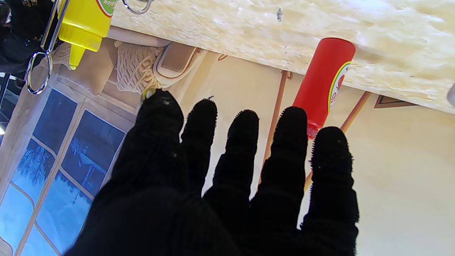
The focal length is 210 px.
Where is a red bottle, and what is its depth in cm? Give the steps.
Pixel: (323, 79)
Edges: (303, 79), (336, 93)
Span in the image = √((336 − 303)² + (93 − 79)²) = 36 px
True span ≈ 4.5 cm
Depth = focal length × true span ÷ span in the image = 210 × 4.5 ÷ 36 = 26.2 cm
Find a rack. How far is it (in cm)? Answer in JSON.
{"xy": [42, 57], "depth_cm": 20.5}
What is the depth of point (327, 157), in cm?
11.2
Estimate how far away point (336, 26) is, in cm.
24.5
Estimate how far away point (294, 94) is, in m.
0.498
